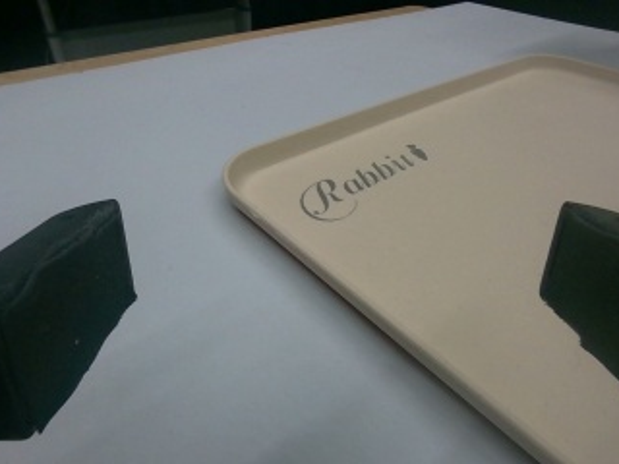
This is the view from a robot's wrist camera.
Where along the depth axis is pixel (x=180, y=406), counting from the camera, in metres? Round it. It's about 0.13 metres away.
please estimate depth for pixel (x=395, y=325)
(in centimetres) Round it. Its depth is about 15 centimetres.
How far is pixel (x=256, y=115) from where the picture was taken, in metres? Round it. About 0.30 metres from the camera.
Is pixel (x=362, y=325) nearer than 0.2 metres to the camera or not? Yes.
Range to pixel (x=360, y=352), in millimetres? Roughly 149 millimetres.
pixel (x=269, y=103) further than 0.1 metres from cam Yes.
